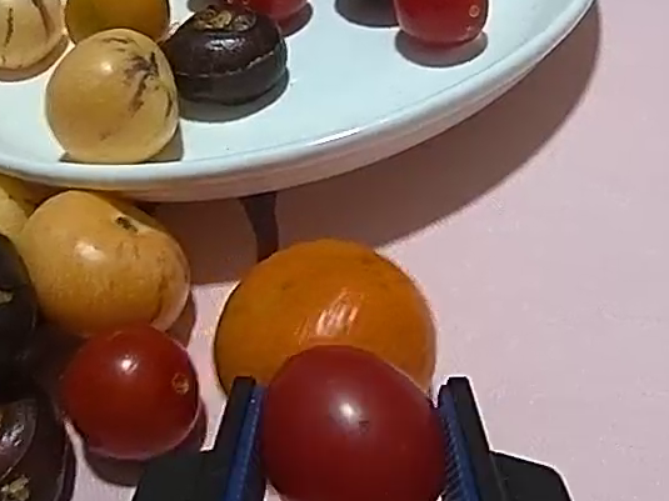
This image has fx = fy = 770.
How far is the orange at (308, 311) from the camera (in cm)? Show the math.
Actual size ≈ 4.1 cm
Edge pixels: (222, 311), (433, 313)
Size in the image = sqrt((433 - 222)^2 + (313 - 311)^2) = 211 px
Distance from the camera = focal length * actual size / size in the image = 770 * 4.1 / 211 = 15.0 cm
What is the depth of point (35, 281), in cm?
17.0
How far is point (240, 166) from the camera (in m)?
0.179
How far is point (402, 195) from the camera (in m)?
0.216
